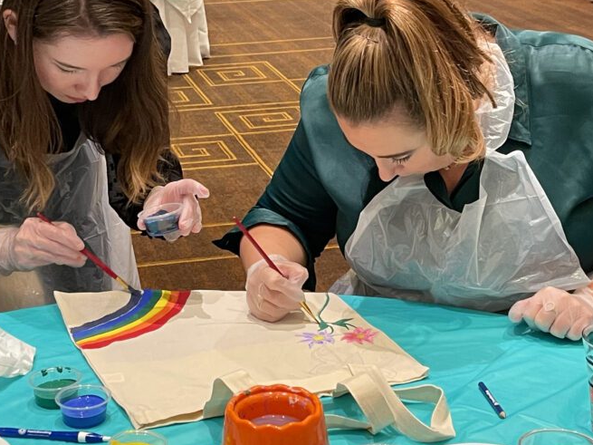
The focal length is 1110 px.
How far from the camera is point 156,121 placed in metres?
2.02

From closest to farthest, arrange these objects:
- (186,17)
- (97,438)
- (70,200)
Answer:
(97,438) → (70,200) → (186,17)

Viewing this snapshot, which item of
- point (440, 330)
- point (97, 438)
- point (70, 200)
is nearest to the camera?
point (97, 438)

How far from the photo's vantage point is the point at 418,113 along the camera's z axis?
1.57 meters

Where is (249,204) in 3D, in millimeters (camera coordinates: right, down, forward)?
(-172, -66, 4047)

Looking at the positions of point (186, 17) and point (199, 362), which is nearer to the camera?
point (199, 362)

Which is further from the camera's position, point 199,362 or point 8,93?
point 8,93

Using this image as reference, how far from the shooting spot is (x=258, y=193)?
414 cm

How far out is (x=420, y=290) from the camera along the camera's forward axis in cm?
181

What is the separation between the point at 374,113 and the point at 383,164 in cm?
11

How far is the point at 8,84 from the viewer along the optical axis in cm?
184

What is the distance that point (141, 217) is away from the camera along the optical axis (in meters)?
1.96

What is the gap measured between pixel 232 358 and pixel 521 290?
0.50 meters

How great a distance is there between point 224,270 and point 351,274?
161 centimetres

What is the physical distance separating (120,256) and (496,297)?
2.94ft

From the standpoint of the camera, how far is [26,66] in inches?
71.3

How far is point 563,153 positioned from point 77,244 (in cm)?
79

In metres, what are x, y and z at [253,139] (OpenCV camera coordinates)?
(-0.19, -0.36, 4.81)

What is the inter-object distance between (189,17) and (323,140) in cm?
384

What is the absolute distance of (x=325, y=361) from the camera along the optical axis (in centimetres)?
152

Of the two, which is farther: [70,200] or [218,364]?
[70,200]

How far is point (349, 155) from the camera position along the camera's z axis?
73.8 inches

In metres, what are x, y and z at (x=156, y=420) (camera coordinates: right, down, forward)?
(-0.17, 0.24, 1.35)
